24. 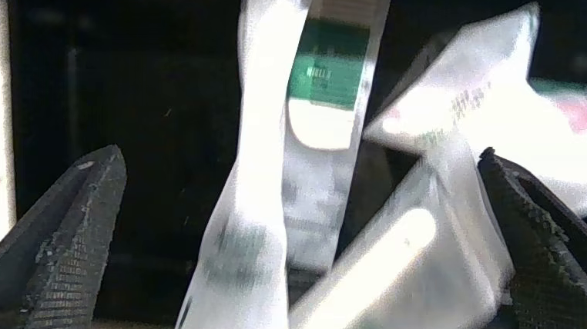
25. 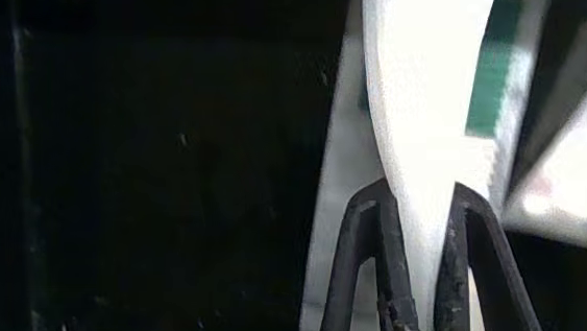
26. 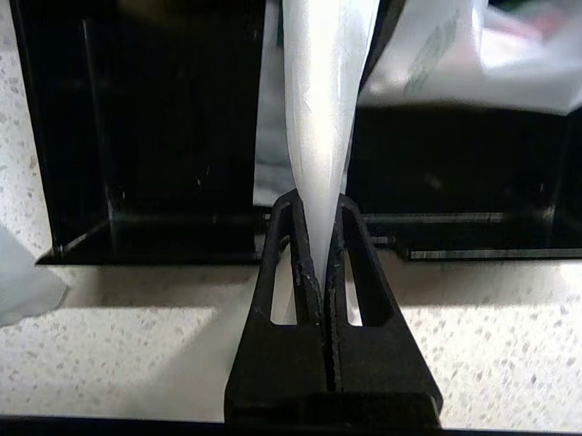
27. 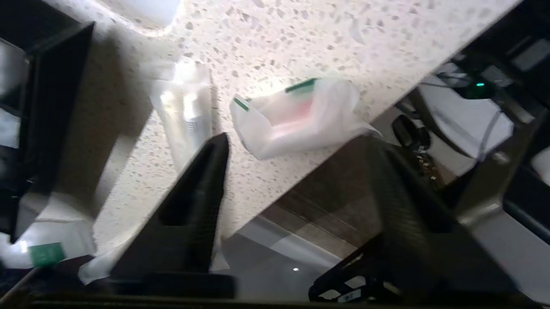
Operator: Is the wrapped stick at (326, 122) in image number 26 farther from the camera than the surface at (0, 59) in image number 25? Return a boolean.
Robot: False
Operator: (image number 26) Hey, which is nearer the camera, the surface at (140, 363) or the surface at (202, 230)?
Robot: surface at (202, 230)
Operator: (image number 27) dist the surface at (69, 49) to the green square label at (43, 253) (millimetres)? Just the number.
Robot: 253
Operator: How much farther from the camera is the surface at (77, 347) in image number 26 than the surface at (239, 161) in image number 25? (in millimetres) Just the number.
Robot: 47
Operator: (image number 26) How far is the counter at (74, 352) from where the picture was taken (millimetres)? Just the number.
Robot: 201
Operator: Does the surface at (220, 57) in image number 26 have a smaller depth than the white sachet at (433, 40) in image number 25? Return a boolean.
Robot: False
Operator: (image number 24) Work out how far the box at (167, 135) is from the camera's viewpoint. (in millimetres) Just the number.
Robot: 187
